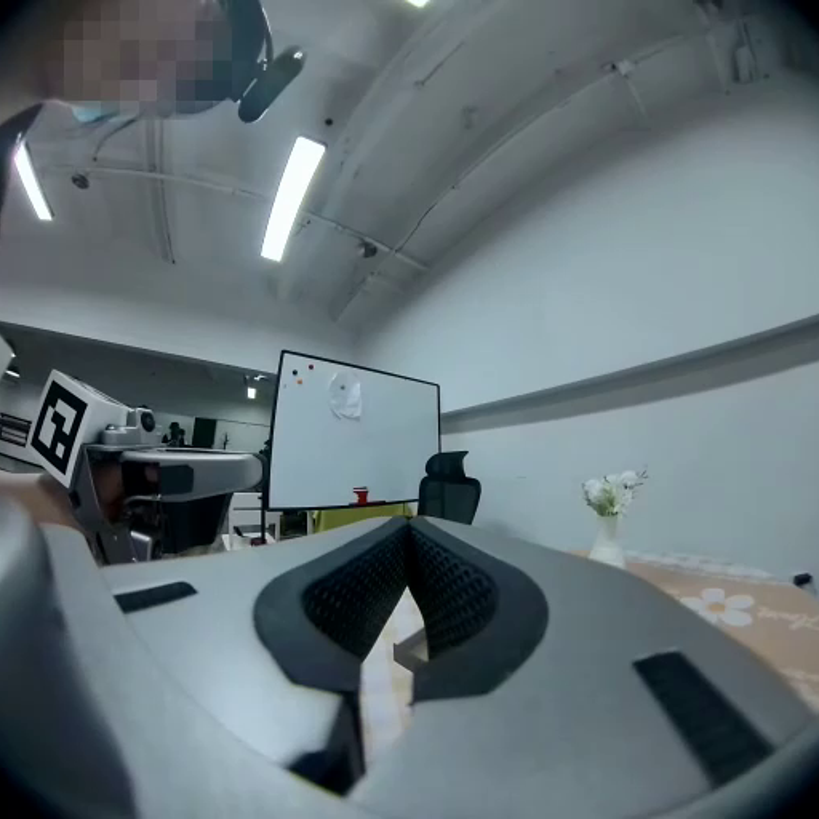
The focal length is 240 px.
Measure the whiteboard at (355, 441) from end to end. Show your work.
True size: about 87.8 cm
Opposite edges: (352, 504), (359, 366)
Apparent size = sqrt((359 - 352)^2 + (504 - 366)^2) = 138 px
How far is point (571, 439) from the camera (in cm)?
122.6
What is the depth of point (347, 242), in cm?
227.6
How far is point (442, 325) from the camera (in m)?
2.085
